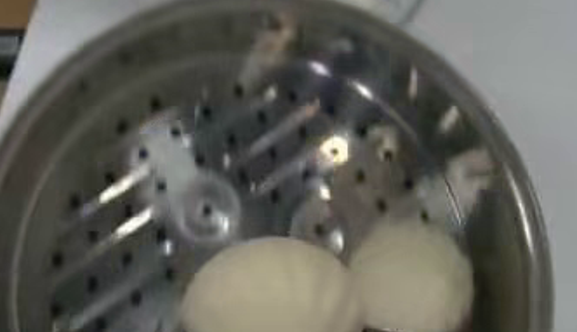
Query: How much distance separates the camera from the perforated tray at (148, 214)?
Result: Around 34cm.
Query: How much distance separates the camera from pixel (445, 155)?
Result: Around 35cm.
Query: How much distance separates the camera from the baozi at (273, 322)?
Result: Around 22cm.
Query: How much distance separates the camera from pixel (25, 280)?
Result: Around 31cm.
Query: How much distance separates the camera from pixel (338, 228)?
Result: Around 35cm.
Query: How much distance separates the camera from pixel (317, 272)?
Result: Around 23cm.
